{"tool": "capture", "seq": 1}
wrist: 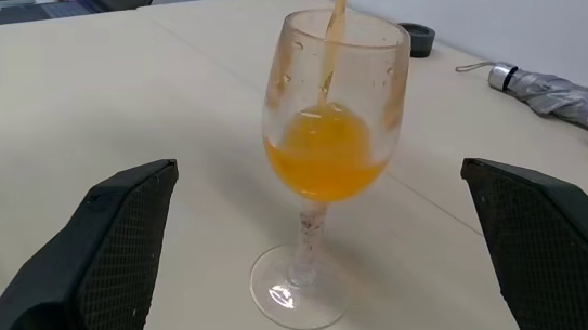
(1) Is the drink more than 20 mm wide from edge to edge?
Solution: Yes
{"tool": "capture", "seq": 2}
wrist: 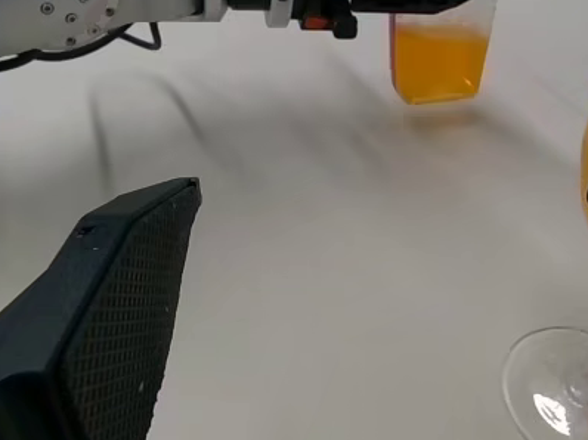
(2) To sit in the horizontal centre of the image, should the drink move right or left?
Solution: Left
